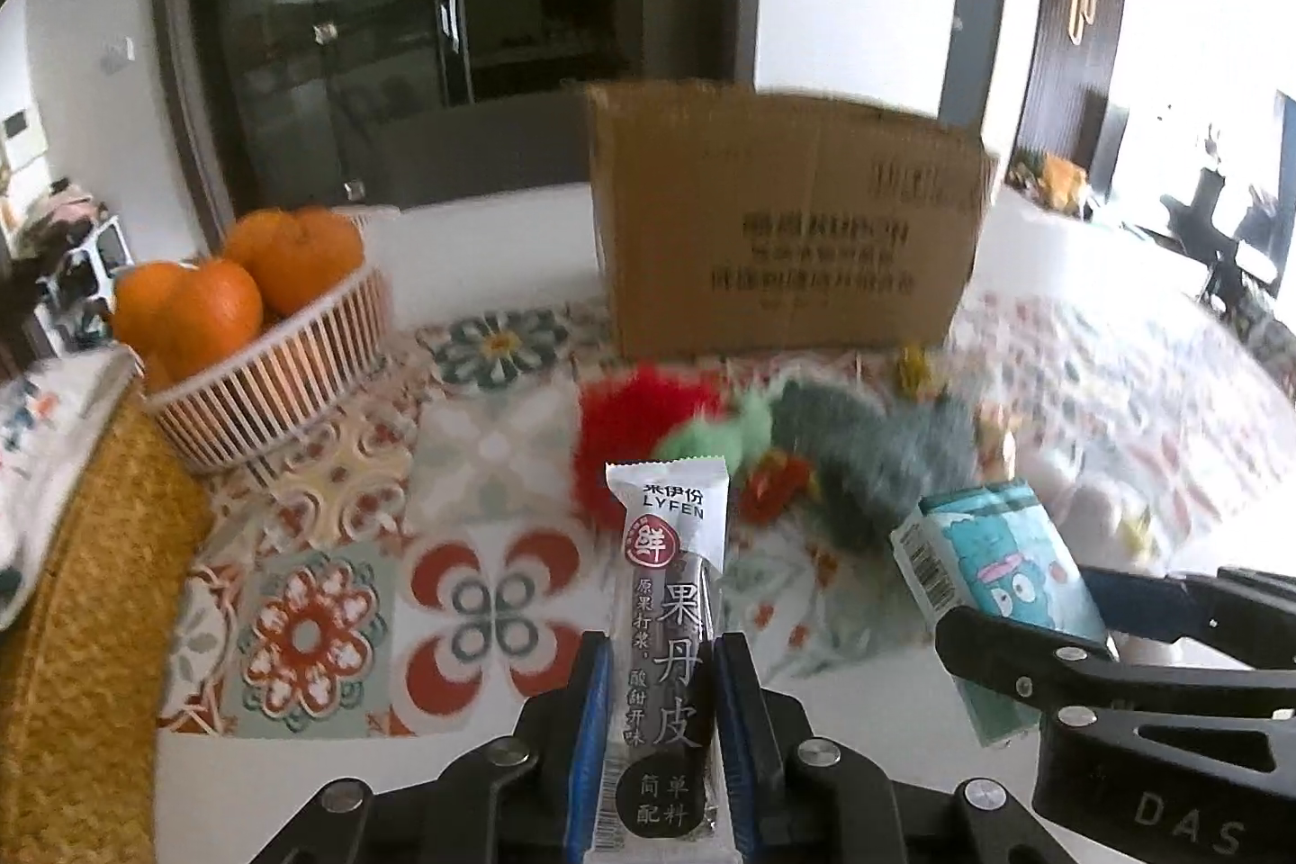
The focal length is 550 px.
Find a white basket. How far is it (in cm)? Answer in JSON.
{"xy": [270, 391], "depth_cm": 25.4}
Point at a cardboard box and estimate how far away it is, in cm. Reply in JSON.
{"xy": [755, 220], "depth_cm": 25.8}
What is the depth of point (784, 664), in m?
0.208
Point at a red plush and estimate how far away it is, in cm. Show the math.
Location: (630, 415)
Edge pixels: (574, 493), (673, 376)
Span in the image = √((673 - 574)² + (493 - 376)²) = 153 px
True span ≈ 6.3 cm
Depth = focal length · true span / span in the image = 550 · 6.3 / 153 = 22.6 cm
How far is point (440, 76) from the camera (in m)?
1.011
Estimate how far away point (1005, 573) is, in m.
0.132
